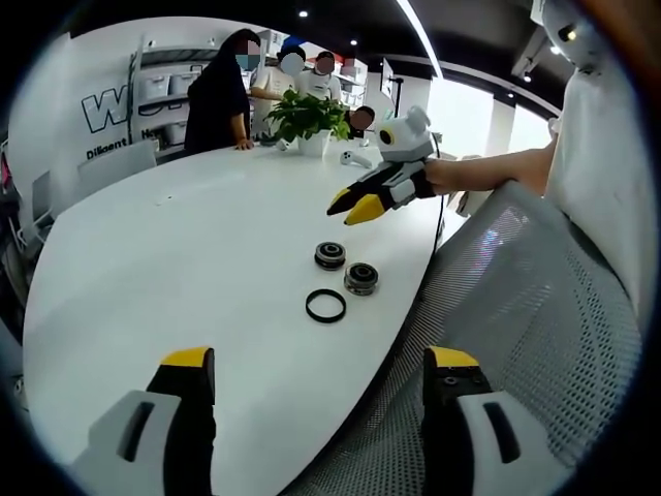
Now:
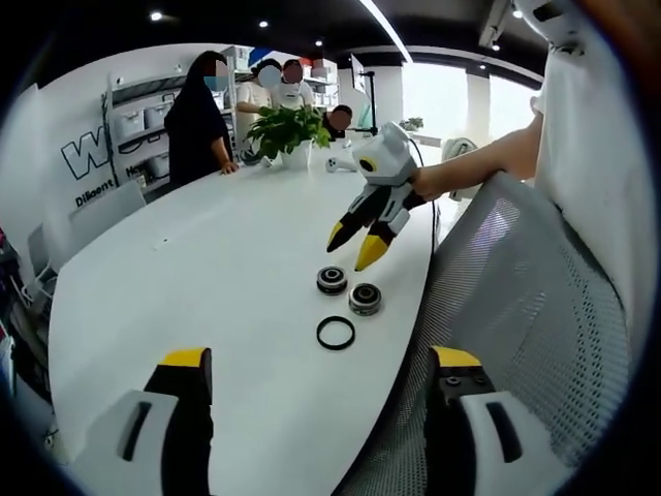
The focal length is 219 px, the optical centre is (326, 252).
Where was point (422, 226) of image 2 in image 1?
[427, 227]
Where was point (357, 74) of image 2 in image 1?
[386, 79]
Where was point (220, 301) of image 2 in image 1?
[214, 259]
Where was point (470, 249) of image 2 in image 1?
[472, 252]
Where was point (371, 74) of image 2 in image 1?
[399, 81]
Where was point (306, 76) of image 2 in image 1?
[335, 73]
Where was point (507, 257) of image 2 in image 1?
[510, 259]
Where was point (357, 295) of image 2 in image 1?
[354, 272]
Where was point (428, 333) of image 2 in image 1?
[420, 325]
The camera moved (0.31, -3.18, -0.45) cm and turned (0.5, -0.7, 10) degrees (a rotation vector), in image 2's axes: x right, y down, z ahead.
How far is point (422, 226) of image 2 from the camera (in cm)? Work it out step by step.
Same point in image 1: (427, 227)
Lens distortion: too large to triangulate
Estimated depth ~ 43.6 cm
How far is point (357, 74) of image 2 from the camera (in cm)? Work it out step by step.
Same point in image 1: (386, 79)
Lens distortion: too large to triangulate
Estimated depth ~ 155.2 cm
